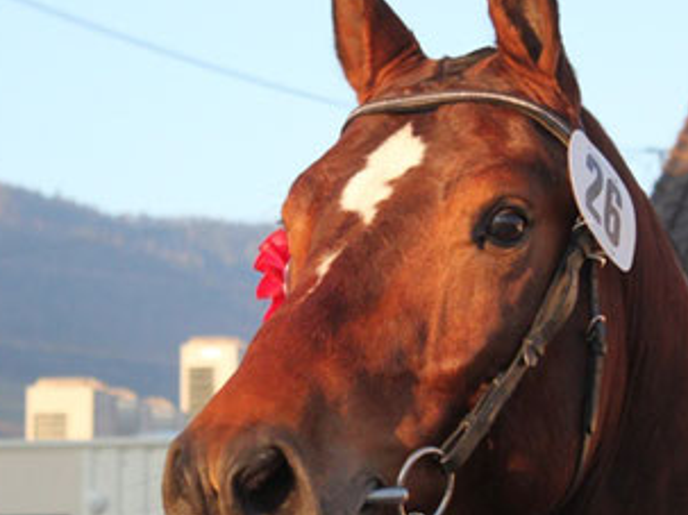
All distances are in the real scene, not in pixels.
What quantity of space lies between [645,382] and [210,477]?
2.65 feet

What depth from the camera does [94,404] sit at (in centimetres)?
3403

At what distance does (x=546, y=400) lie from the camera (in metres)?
2.67

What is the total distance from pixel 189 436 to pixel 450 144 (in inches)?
25.2

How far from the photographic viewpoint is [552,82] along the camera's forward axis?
2.88 m

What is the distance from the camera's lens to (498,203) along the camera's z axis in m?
2.69

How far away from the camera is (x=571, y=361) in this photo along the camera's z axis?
8.90ft

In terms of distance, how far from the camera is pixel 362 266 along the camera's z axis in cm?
262

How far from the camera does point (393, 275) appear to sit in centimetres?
262

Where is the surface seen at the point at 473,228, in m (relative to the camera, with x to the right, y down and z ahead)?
(0.17, -0.04, 2.67)

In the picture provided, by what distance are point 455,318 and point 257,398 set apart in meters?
0.33

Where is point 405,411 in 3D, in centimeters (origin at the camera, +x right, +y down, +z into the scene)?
(8, 20, 256)

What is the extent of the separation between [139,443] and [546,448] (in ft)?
82.8

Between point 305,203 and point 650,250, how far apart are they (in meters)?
0.54

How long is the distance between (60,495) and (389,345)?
2516 centimetres

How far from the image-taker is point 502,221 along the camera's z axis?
2682mm

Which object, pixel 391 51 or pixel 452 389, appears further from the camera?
pixel 391 51

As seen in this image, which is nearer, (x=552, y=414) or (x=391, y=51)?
(x=552, y=414)

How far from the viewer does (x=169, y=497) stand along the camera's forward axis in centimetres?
237

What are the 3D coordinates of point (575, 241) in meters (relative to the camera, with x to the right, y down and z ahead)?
(0.32, -0.02, 2.76)

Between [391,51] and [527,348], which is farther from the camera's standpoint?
[391,51]
